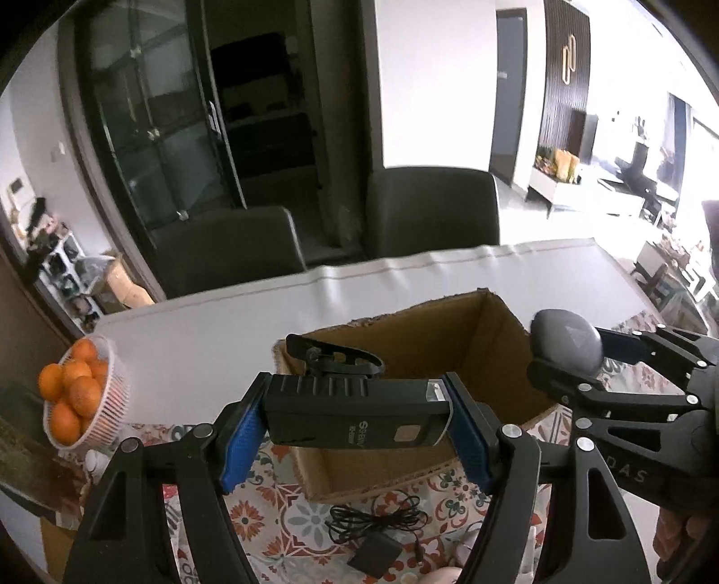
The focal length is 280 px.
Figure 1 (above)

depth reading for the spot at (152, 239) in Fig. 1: 132 centimeters
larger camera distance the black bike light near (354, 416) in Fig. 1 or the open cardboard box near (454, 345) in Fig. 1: the open cardboard box
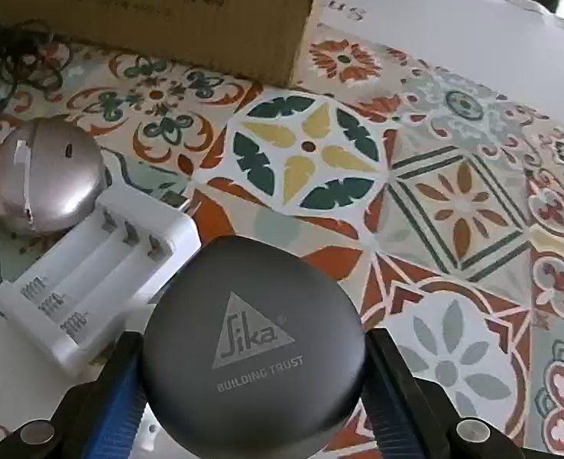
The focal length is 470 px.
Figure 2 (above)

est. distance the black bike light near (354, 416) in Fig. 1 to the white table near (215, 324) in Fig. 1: 47 centimeters
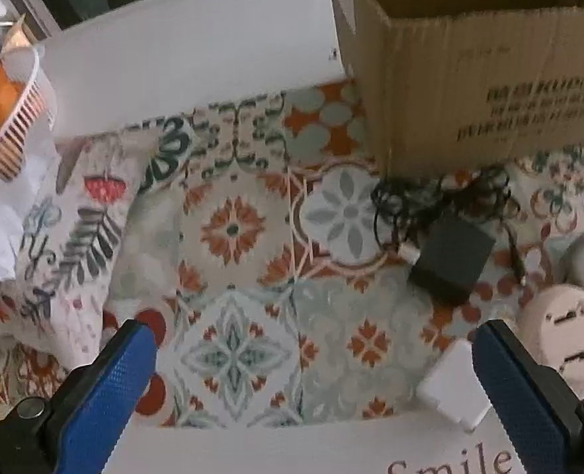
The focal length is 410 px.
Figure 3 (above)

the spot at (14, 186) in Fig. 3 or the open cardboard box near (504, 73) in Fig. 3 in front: the open cardboard box near (504, 73) in Fig. 3
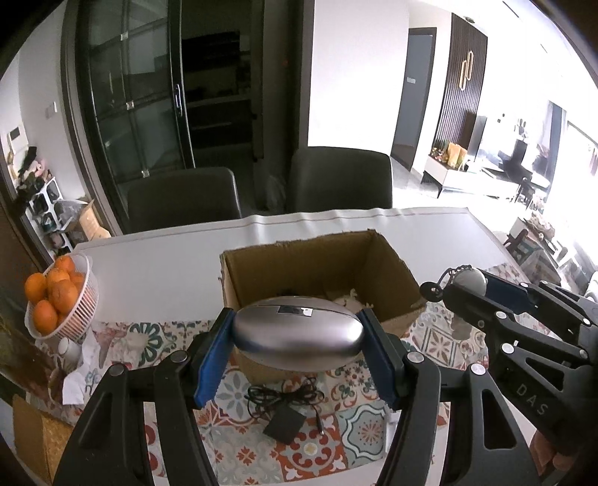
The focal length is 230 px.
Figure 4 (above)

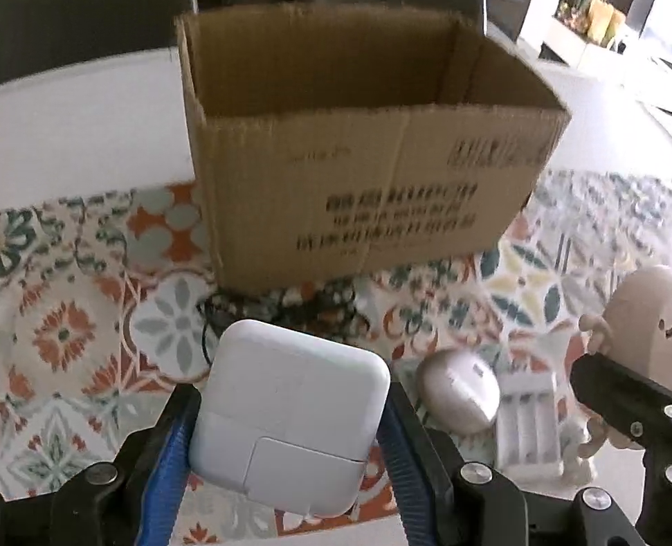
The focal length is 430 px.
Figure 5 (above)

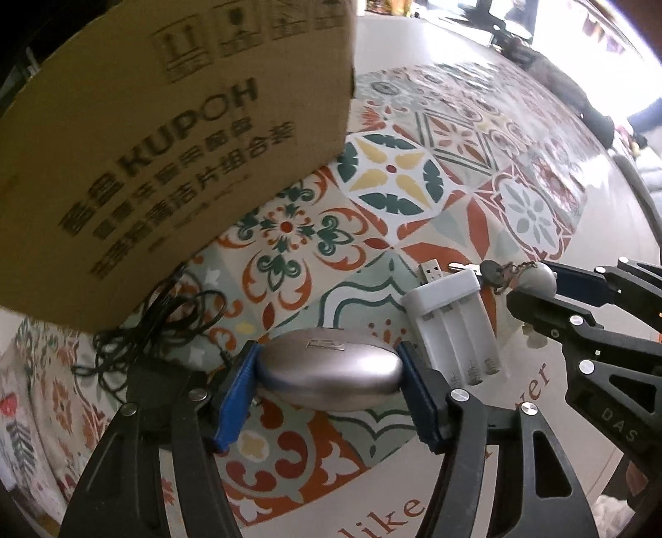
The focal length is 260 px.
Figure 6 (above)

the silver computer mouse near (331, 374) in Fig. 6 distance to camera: 9 centimeters
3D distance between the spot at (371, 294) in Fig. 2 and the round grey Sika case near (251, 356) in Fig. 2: 11 centimeters
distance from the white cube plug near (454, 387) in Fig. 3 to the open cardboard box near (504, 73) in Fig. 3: 18 centimeters
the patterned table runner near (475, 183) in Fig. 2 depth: 26 centimeters
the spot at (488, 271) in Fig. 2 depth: 22 centimeters
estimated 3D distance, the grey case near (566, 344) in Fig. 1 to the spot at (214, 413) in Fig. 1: 43 centimeters
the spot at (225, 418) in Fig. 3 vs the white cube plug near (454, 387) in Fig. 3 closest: the white cube plug near (454, 387) in Fig. 3
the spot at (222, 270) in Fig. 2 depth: 11 centimeters
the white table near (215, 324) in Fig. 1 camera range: 47 centimeters
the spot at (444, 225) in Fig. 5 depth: 29 centimeters
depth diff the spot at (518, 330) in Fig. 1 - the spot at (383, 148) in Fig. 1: -89 centimeters
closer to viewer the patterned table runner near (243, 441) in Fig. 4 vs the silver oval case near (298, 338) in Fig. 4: the silver oval case
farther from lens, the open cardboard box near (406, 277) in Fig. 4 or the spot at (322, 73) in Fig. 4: the spot at (322, 73) in Fig. 4
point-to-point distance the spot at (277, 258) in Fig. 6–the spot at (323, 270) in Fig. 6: 3 centimeters
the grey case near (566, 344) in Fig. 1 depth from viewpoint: 13 centimeters
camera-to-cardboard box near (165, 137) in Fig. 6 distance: 7 centimeters
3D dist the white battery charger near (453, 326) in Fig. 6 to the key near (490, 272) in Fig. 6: 5 centimeters
